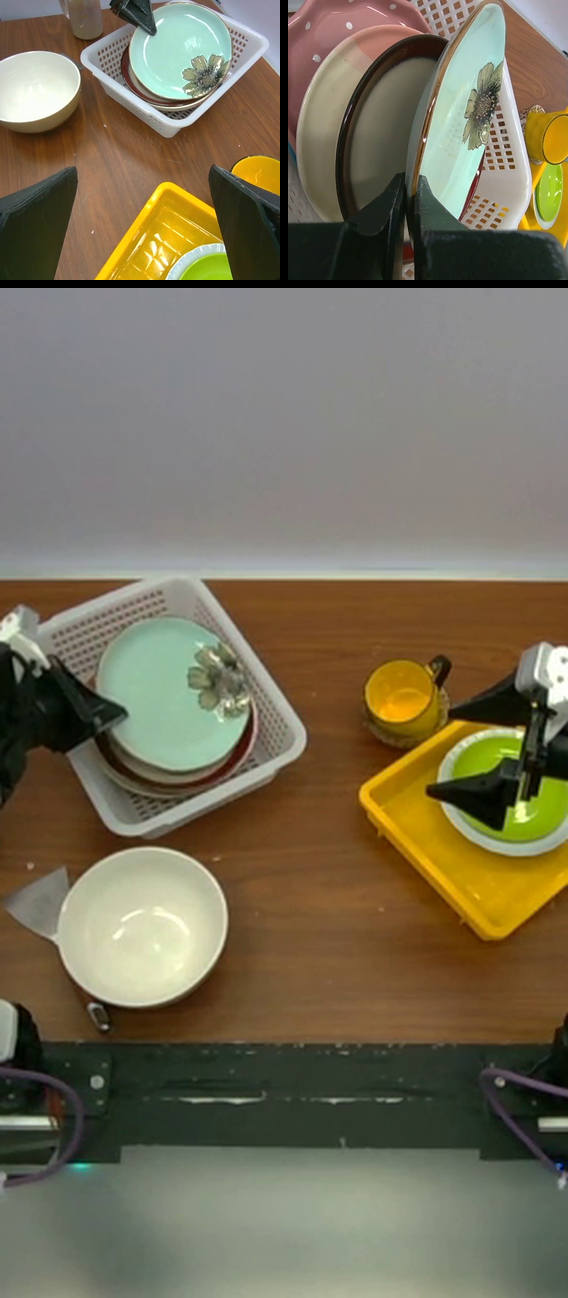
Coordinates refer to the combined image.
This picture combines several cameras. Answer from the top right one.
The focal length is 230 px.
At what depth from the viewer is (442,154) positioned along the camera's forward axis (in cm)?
18.3

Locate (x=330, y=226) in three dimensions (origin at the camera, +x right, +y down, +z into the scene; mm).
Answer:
(-15, 13, 34)

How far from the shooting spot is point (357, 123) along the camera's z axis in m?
0.154

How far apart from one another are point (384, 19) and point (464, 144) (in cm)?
14.4

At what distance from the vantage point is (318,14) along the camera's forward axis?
177 mm

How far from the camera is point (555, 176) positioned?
0.559 m

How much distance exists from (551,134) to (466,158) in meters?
0.282

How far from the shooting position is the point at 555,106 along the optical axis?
0.677 m

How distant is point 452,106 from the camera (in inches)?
7.11

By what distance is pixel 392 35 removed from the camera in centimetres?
19.2

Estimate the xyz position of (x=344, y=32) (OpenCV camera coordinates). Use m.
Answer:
(-0.073, -0.093, 0.195)

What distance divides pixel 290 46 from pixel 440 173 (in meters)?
0.148

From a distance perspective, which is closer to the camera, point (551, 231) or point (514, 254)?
point (514, 254)

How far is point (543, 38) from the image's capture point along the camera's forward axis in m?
0.615

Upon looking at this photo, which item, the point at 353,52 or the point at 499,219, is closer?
the point at 353,52

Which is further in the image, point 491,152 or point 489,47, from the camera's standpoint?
point 491,152

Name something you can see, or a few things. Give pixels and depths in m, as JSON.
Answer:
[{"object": "cream-pink plate", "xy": [315, 122], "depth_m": 0.156}, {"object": "dark red-rimmed bowl", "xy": [379, 128], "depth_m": 0.166}, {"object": "pink dotted plate", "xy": [320, 41], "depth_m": 0.183}]

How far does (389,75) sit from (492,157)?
7.83 inches
